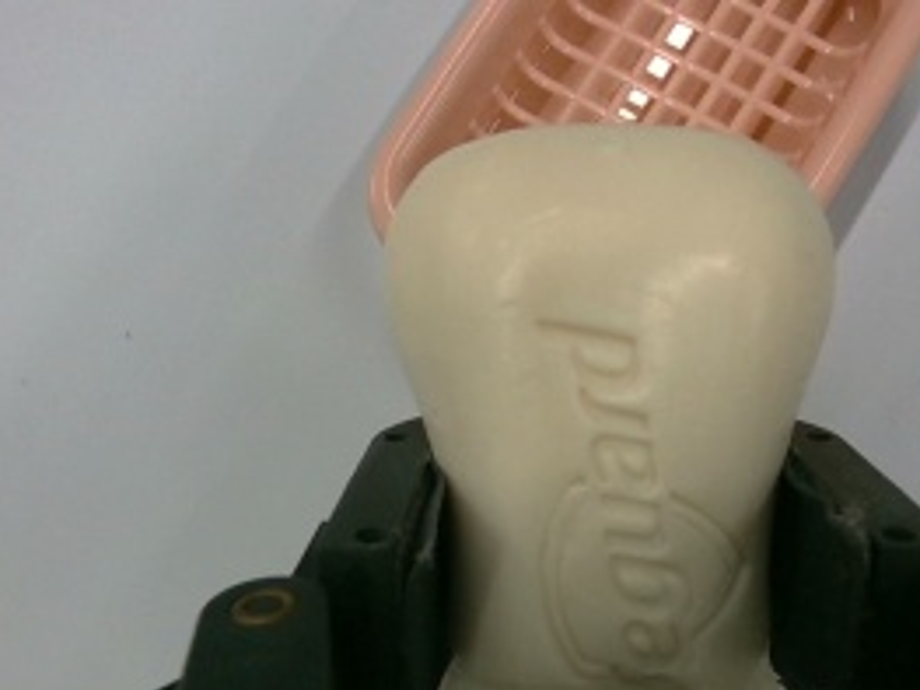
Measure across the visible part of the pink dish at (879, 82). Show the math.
True span ≈ 10.9 cm
Edge pixels: (395, 119), (901, 87)
Span in pixels = √((901 - 395)² + (119 - 87)²) = 507 px
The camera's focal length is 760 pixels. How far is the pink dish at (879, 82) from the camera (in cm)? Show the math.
Distance = focal length · true span / span in pixels = 760 · 10.9 / 507 = 16.3 cm
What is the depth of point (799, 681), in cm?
8.3
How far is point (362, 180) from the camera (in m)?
0.196
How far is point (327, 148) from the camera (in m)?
0.198
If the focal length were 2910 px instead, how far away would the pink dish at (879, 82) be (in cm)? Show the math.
Distance = focal length · true span / span in pixels = 2910 · 10.9 / 507 = 62.6 cm
